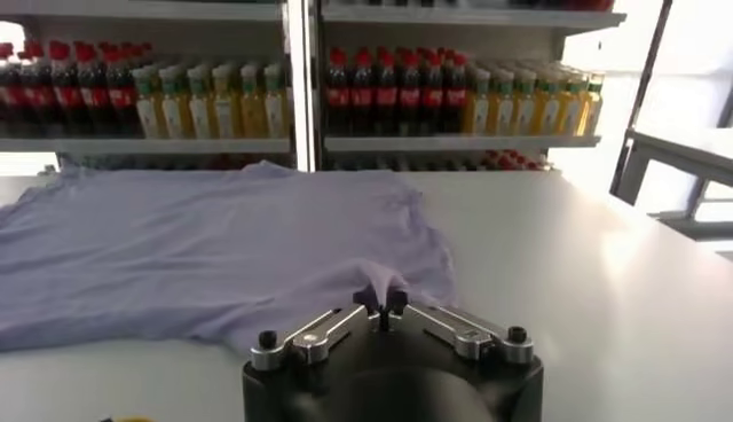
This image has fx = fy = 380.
- Find the depth of the shirt at (218, 248). (Unit: cm) No need to be exact. Tell me briefly.
- The shirt at (218, 248) sits about 41 cm away.
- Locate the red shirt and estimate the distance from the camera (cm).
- I don't see any red shirt in this image.
- The spot at pixel (340, 165): more than 70 cm from the lens or not?
- yep
- What distance is the spot at pixel (44, 146) from the camera at (cm)? No need to be exact. Tell me briefly.
- Depth: 107 cm.
